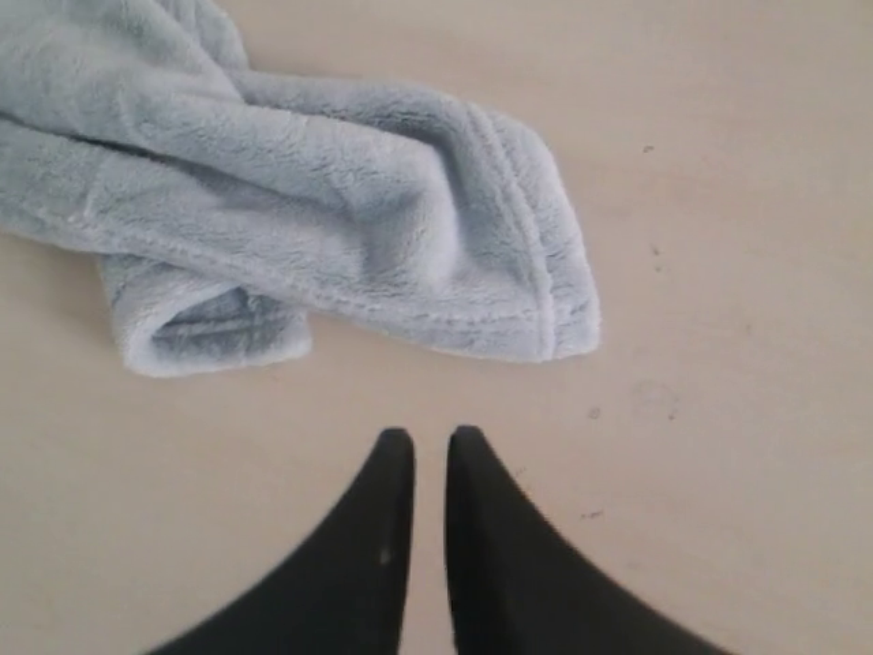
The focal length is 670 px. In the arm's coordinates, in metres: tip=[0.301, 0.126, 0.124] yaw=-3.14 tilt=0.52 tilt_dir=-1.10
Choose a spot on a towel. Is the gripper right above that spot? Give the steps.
Towel: at (240, 198)
Spot straight below the gripper: (514, 422)
Offset right in the image ≈ -0.100 m
Offset up in the image ≈ 0.081 m
Image right, in the arm's axes = (cos(yaw), sin(yaw)) = (cos(-3.14), sin(-3.14)) = (-1.000, -0.002)
Image up, in the arm's axes = (-sin(yaw), cos(yaw)) = (0.002, -1.000)
Move = offset right × image right + offset up × image up = -0.100 × (-1.000, -0.002) + 0.081 × (0.002, -1.000) = (0.100, -0.081) m
Goal = tip + move = (0.301, 0.126) + (0.100, -0.081) = (0.401, 0.045) m
Length of the move = √(0.100² + (-0.081)²) = 0.129 m
Lined up (within 0.02 m)? 0.129 ≥ 0.02, so no
